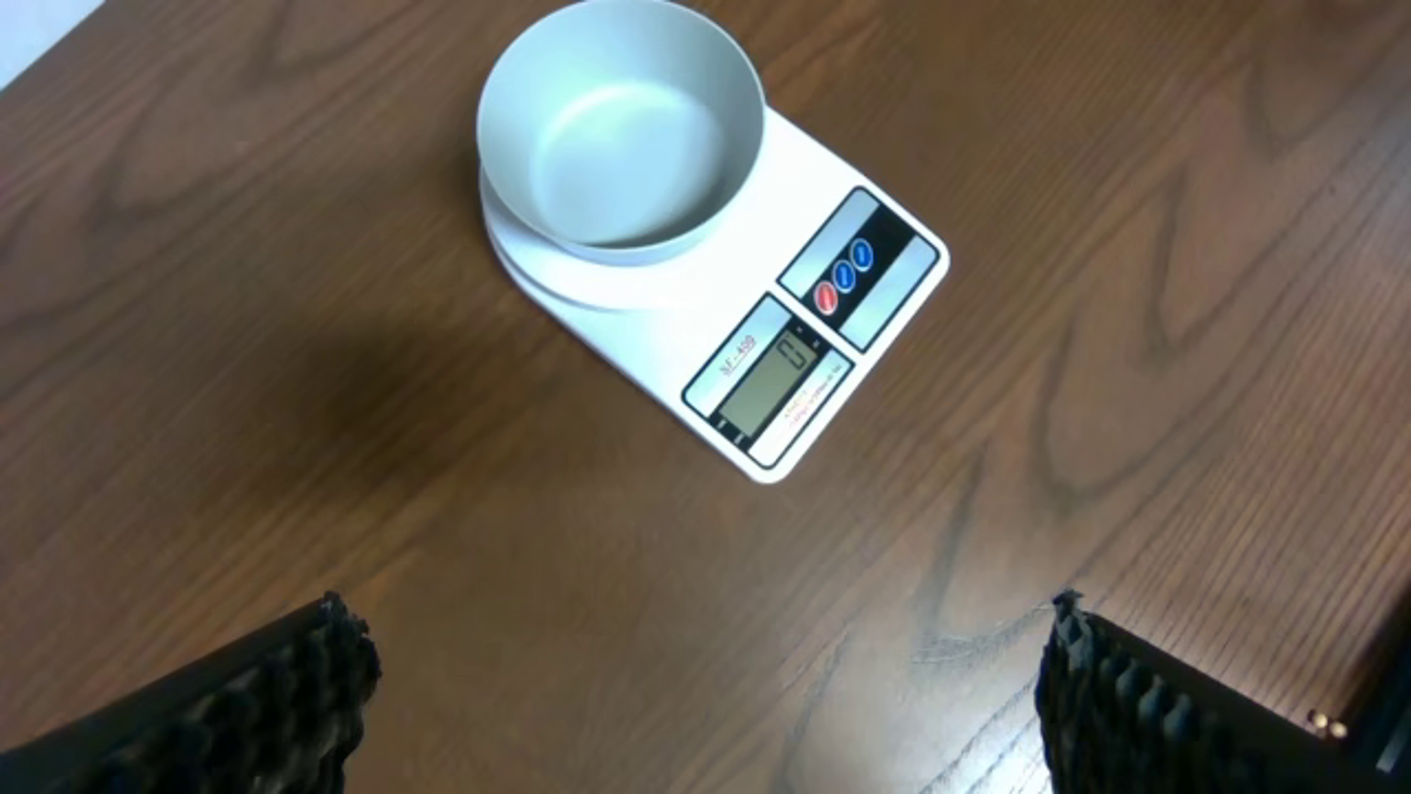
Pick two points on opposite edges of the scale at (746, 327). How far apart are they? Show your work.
Actual size ~ 15.2 cm
Edges: (607, 358), (795, 127)
Size in pixels = sqrt((795 - 607)**2 + (358 - 127)**2) = 298 px
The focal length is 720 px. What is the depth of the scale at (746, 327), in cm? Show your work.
Depth = focal length * actual size / size in pixels = 720 * 15.2 / 298 = 36.7 cm
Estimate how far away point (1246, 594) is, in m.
0.337
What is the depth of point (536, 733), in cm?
32.2
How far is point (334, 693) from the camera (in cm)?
9.2
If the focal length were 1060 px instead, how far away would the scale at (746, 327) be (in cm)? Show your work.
Depth = focal length * actual size / size in pixels = 1060 * 15.2 / 298 = 54.1 cm
